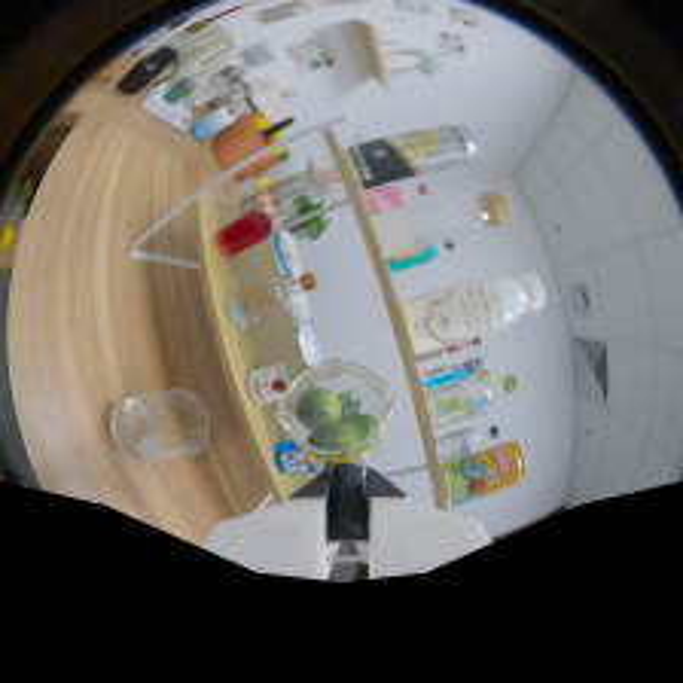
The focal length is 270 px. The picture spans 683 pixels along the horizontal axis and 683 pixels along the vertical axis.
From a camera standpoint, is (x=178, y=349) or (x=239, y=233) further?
(x=178, y=349)

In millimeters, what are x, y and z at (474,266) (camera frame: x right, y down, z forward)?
(1034, -599, 1840)

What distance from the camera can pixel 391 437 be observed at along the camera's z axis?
6.834 ft

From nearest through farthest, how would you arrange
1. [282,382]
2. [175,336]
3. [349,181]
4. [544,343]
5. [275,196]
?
[349,181]
[282,382]
[175,336]
[275,196]
[544,343]

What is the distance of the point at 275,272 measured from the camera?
1.390 feet

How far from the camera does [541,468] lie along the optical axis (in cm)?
181.2

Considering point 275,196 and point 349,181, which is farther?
point 275,196

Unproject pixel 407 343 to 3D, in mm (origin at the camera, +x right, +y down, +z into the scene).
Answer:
(53, 0, 210)

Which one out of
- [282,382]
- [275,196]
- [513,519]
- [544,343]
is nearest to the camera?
[282,382]

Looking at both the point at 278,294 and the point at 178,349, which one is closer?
the point at 278,294

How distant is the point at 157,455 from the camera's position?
181 mm

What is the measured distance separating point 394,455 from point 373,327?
1096 mm

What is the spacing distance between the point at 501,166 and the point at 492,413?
206.6cm

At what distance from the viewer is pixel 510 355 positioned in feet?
6.002

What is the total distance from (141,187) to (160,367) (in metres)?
0.327

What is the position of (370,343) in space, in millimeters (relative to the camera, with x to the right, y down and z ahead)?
(223, -3, 2055)

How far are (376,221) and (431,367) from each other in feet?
6.199

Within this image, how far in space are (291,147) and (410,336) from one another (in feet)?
4.358

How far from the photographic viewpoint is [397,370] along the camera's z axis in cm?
202.8

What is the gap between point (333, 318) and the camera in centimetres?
209.8

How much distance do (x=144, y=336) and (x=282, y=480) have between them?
26.8cm

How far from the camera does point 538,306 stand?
0.678 ft

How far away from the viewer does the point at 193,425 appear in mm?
222
